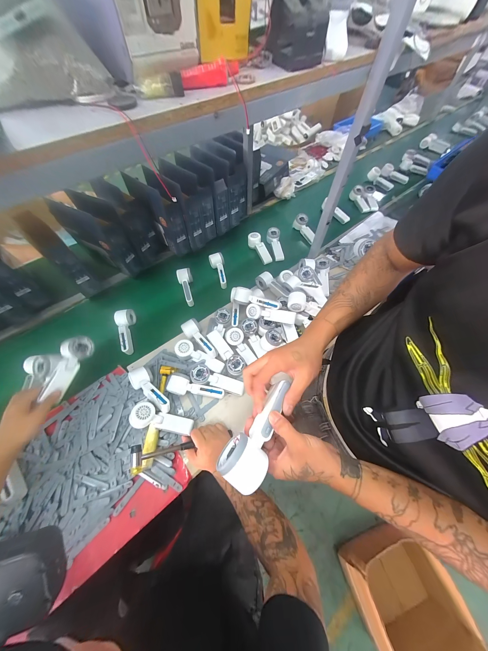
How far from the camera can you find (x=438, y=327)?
0.219 metres

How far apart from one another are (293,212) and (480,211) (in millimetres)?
1122

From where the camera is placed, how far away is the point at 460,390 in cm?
19.9

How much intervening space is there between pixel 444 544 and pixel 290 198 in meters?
1.352

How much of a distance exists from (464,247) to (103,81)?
1.580ft

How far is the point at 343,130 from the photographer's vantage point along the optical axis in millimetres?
1467

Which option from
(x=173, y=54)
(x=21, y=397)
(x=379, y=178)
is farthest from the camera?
(x=379, y=178)

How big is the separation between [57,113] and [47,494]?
76.3 cm

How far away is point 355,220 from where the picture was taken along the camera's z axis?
1091 millimetres

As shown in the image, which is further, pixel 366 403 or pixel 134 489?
pixel 134 489

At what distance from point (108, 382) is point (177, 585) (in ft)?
1.721

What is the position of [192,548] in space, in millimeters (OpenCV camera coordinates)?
(-143, 622, 577)

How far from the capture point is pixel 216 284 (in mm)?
902

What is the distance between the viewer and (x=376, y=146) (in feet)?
5.001

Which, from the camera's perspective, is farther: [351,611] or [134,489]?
[351,611]

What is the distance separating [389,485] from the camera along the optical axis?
0.908ft

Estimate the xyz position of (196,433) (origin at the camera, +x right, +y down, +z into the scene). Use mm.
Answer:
(-120, 273, 524)

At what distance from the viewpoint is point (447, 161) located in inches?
53.64

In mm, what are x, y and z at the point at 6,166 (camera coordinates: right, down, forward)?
(-276, -185, 240)

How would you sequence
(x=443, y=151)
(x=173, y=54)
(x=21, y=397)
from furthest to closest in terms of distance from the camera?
1. (x=443, y=151)
2. (x=21, y=397)
3. (x=173, y=54)

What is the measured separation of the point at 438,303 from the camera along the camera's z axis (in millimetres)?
219

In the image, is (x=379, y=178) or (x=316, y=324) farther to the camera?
(x=379, y=178)

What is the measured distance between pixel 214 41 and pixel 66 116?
0.279 meters
